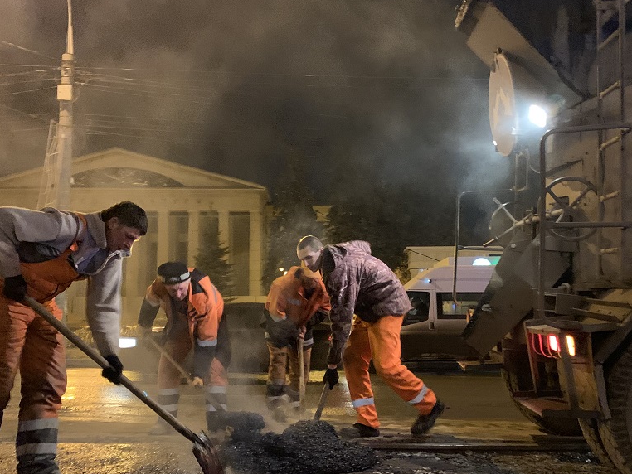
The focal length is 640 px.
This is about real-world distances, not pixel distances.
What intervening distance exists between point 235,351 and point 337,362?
5571 mm

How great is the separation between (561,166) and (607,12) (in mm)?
1054

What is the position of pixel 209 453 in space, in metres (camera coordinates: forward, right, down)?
(3.33, -0.55, 1.13)

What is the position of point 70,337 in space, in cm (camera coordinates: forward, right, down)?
(327, -123, 51)

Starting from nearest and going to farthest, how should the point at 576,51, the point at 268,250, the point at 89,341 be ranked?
the point at 576,51, the point at 89,341, the point at 268,250

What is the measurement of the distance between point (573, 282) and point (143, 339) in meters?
3.97

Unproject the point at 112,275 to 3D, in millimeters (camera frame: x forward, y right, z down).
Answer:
(3783, -1179, 227)

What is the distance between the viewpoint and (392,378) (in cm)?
466

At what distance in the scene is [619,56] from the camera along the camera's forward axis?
3.67 metres

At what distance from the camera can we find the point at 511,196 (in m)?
5.71

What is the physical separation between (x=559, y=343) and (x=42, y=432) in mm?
2887

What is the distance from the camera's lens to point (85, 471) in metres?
3.88

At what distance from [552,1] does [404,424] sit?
142 inches

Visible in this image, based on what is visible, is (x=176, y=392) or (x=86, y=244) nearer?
(x=86, y=244)

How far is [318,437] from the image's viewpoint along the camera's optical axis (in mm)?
3903

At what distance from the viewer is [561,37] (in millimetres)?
4403

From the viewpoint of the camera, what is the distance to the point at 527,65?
4.67 meters

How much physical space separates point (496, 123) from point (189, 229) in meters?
30.9

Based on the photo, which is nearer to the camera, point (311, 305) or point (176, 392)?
point (176, 392)

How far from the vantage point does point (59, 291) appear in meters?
3.64

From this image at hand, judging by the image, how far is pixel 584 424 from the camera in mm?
3560

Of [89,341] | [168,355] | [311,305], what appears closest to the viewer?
[168,355]
